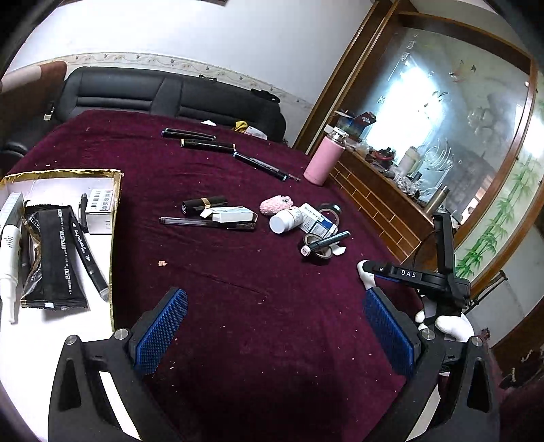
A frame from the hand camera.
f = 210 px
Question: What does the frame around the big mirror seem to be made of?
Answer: The frame seems to be made of brown wood.

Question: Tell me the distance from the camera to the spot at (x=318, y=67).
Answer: 1370 millimeters

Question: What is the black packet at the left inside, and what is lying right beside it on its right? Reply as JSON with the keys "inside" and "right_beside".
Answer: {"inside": "white box with gold edges", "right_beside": "black pen-like object"}

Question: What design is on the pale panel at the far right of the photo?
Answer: It has a green design of leafy plant stems.

